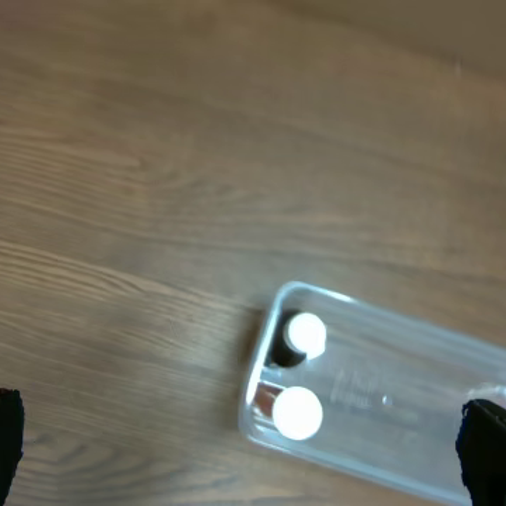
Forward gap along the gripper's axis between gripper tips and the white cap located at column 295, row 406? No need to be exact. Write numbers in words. Sixteen centimetres
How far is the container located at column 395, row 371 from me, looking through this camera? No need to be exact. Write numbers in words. Forty-seven centimetres
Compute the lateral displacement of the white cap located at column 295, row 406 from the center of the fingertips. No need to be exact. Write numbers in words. Right by four centimetres
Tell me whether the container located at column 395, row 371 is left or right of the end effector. Right
